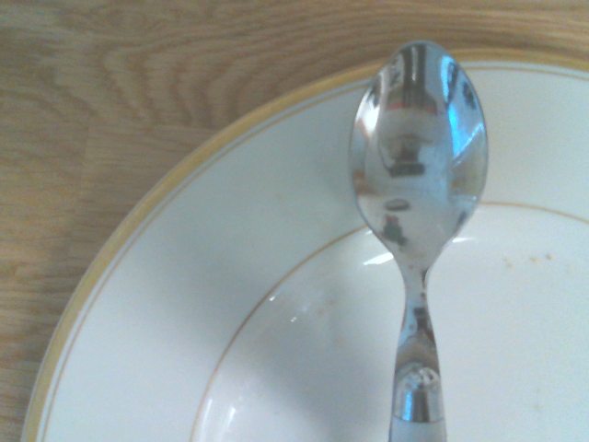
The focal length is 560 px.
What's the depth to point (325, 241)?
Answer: About 0.160 meters.
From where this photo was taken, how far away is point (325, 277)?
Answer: Roughly 0.163 meters from the viewpoint.
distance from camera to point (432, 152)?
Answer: I'd say 0.139 meters.
